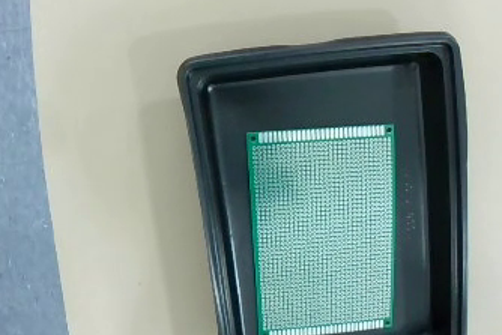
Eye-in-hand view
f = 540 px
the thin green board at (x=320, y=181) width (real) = 7.9 cm
